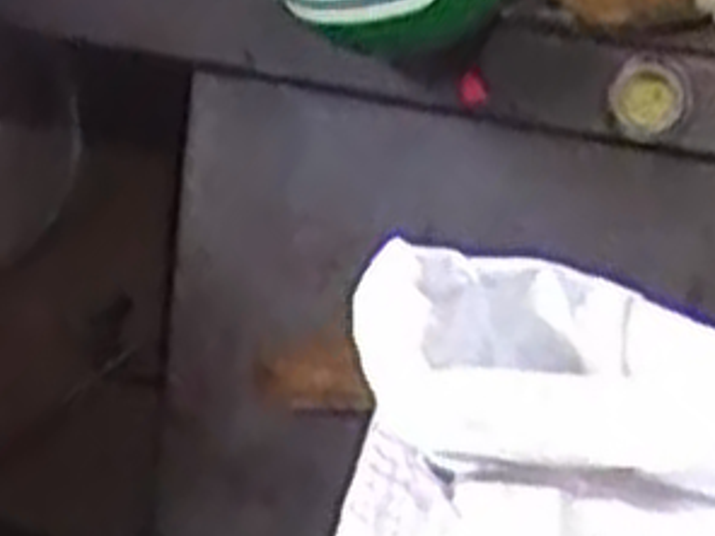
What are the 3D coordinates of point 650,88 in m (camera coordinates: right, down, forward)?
(0.302, -0.185, 1.790)

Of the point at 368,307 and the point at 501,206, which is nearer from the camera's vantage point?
the point at 368,307

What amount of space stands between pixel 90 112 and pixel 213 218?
0.395 meters

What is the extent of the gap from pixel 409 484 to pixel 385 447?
0.119ft

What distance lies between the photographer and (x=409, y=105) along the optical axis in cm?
177.5

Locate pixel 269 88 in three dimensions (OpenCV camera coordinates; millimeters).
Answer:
(-101, -207, 1987)

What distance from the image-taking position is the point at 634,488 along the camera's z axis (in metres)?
1.221

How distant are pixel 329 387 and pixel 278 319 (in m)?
0.225

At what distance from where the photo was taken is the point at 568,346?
1487 mm

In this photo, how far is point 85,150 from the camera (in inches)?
92.82

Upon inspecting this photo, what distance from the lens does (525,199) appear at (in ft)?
5.735

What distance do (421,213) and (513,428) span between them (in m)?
0.616

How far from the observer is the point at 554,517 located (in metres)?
1.243

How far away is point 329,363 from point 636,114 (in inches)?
16.30

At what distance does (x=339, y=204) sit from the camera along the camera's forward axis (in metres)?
1.868

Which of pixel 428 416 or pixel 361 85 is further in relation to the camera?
pixel 361 85

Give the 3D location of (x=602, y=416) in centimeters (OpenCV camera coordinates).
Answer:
(16.7, 10.1, 119.4)

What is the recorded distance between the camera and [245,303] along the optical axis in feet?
6.447

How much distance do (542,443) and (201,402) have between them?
2.741ft

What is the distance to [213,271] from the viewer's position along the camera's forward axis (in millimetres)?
2024
